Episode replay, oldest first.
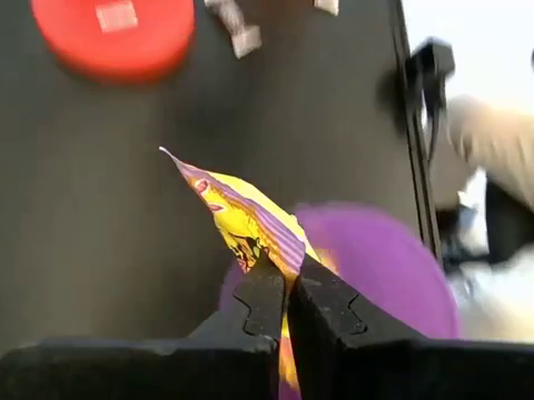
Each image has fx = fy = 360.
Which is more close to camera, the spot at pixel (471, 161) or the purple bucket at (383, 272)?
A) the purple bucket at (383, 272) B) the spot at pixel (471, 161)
A
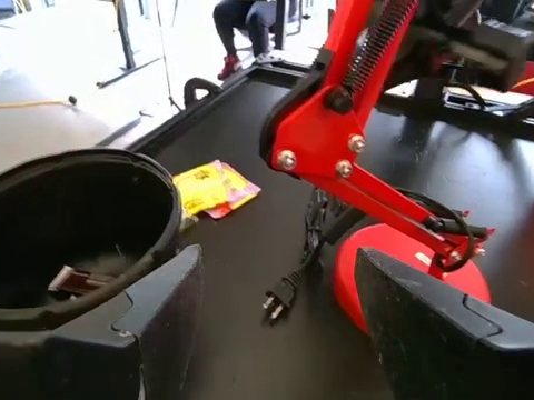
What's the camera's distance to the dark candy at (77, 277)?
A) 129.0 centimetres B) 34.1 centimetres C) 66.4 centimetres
B
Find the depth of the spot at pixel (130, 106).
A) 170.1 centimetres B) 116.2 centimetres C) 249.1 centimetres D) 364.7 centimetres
C
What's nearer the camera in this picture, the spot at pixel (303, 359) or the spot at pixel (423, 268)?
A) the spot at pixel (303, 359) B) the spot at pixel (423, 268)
A
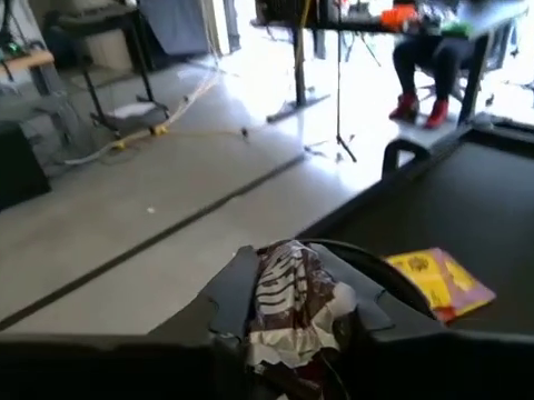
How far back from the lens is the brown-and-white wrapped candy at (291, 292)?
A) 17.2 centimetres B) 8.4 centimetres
B
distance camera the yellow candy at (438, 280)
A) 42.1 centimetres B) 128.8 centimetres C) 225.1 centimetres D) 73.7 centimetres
A
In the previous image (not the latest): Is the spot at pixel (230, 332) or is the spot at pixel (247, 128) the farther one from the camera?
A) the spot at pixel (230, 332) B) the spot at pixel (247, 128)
B
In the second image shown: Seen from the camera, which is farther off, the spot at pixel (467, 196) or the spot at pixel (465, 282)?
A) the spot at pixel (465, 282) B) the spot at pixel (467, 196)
B
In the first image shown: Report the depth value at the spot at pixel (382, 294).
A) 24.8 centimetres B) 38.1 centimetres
A
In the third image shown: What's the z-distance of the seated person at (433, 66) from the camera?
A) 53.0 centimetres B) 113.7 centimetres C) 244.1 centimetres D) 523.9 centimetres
C
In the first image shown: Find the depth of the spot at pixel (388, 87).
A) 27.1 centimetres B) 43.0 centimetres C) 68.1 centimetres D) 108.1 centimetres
B
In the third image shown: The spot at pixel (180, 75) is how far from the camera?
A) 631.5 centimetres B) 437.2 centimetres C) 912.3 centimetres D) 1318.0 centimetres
B
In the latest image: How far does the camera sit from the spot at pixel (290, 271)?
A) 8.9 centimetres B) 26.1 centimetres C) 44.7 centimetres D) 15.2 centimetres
A
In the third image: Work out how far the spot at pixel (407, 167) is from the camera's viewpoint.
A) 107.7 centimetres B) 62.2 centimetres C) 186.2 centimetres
B
